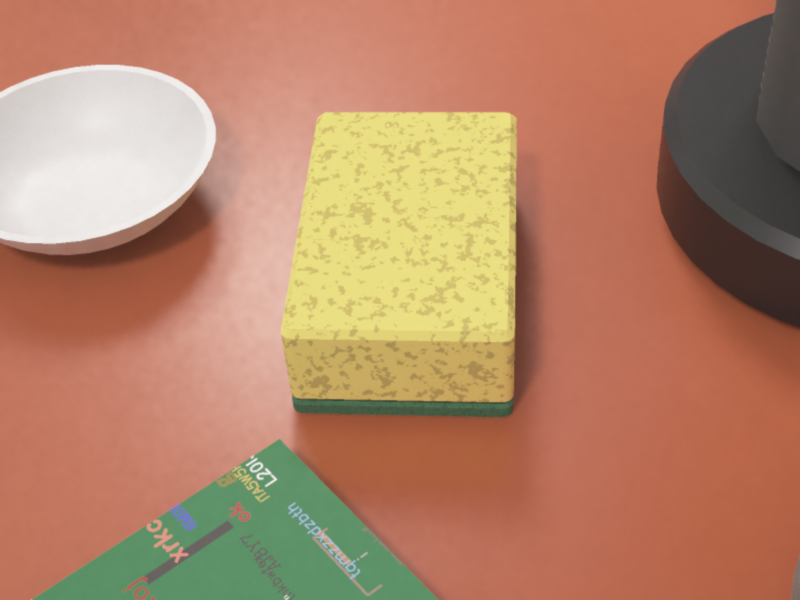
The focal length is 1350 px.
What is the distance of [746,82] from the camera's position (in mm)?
448

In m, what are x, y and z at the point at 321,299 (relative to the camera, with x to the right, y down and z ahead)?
(-0.022, 0.000, 0.386)

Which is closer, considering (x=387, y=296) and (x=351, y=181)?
(x=387, y=296)

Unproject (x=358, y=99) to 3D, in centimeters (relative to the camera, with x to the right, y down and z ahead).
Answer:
(-1.6, -7.6, 50.9)

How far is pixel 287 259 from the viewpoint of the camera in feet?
1.48

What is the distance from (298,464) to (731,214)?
150 mm

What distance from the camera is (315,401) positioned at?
0.40 m

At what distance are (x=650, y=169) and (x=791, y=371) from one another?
0.10 m

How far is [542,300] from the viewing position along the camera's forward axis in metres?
0.43

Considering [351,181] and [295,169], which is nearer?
[351,181]

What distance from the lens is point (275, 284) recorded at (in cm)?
44.3

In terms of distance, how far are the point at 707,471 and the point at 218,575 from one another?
0.14 meters

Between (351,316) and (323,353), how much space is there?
0.01m

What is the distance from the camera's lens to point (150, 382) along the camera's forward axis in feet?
1.36

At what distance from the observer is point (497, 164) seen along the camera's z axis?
0.42 meters

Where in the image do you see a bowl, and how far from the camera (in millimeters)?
(97, 156), 487 millimeters

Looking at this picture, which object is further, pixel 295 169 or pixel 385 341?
pixel 295 169

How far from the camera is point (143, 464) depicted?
1.291 ft
